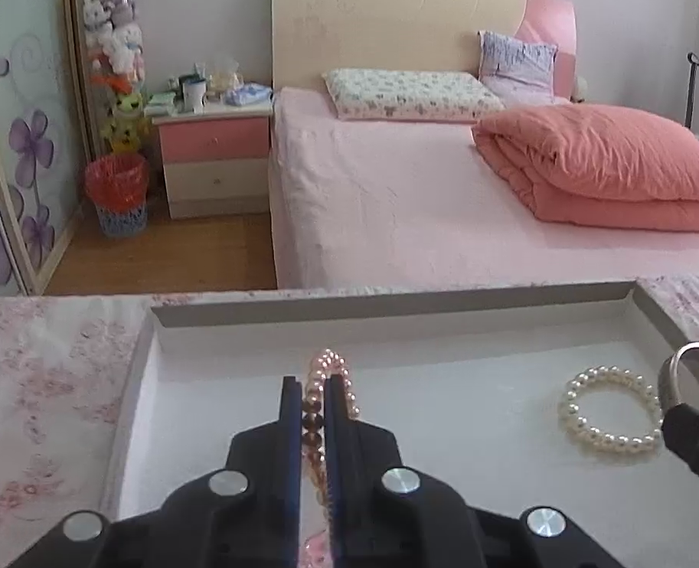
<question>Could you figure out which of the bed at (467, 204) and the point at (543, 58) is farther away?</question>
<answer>The point at (543, 58)</answer>
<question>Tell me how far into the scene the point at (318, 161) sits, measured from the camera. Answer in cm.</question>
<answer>128.7cm</answer>
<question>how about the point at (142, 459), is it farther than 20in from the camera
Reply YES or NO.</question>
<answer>NO</answer>
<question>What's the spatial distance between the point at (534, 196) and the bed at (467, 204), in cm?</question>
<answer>18.3cm</answer>
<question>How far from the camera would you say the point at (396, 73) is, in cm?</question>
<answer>181.4cm</answer>
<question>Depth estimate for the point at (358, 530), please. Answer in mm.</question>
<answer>70mm</answer>
